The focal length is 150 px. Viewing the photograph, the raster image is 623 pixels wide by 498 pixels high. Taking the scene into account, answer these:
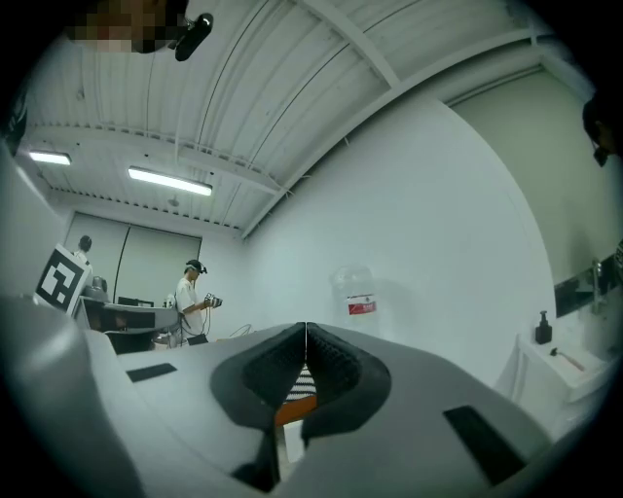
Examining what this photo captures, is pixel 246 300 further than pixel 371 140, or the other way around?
pixel 246 300

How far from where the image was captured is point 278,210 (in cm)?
217.4

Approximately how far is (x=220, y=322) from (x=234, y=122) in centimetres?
308.8

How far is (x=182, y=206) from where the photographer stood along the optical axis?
233.5 centimetres

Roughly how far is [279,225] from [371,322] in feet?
5.607

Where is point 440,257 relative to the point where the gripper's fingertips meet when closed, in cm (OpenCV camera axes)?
(69.6, -1.3, 53.2)

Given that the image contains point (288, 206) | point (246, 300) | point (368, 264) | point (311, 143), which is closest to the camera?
point (368, 264)

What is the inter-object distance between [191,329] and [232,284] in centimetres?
140.7

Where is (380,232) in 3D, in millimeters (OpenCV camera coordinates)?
(471, -116, 950)

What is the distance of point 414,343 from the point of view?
25.27 inches

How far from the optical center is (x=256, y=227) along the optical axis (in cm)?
274.3

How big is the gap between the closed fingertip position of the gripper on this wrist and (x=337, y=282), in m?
0.755

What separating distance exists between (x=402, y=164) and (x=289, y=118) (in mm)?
1194

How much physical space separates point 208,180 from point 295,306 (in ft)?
7.270

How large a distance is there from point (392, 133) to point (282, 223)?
1619 millimetres

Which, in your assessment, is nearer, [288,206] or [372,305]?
[372,305]

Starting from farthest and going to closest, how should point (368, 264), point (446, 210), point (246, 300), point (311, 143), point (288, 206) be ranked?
point (246, 300)
point (288, 206)
point (311, 143)
point (368, 264)
point (446, 210)

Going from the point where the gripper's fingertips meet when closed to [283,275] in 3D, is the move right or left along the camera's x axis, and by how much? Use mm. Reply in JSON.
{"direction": "left", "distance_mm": 326}

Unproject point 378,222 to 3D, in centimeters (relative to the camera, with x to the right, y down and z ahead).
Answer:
(47.0, -19.4, 97.4)

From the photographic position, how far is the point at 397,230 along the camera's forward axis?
0.857 m

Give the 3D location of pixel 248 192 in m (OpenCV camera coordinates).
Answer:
(-1.024, -0.949, 2.224)

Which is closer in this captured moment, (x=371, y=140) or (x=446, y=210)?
(x=446, y=210)

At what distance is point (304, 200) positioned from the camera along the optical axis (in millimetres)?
1739

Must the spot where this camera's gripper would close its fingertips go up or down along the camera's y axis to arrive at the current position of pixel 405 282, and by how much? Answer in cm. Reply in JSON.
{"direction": "down", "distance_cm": 13.8}

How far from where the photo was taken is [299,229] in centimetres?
169.2

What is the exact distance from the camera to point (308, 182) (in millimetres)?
1772

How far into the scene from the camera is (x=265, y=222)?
2.474m
